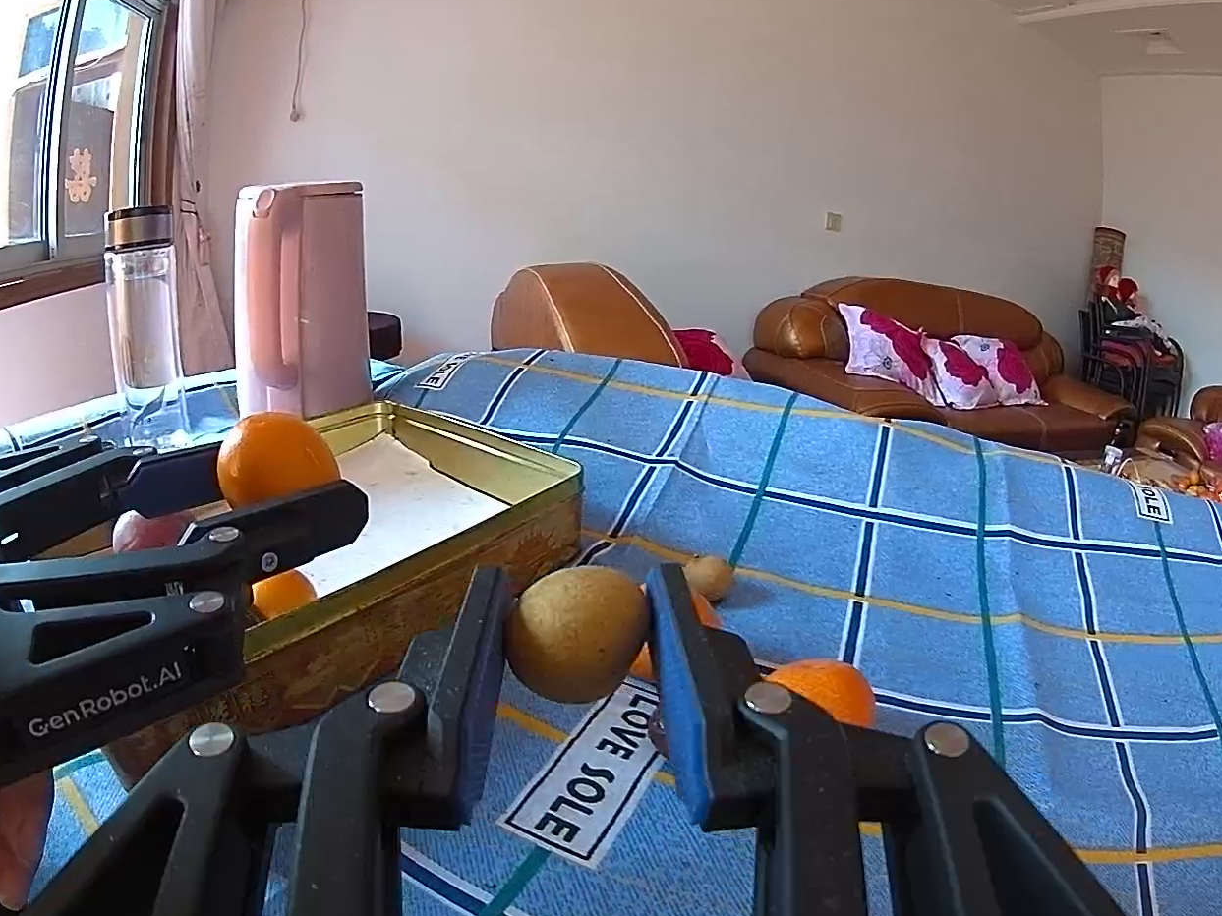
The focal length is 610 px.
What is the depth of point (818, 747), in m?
0.065
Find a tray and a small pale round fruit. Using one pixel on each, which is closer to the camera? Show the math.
Tray: pixel (311, 657), depth ~ 20.3 cm
Small pale round fruit: pixel (573, 634), depth ~ 10.2 cm
Comparison: 10.2 < 20.3
Closer: small pale round fruit
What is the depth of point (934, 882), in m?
0.044
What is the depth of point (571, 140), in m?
2.400
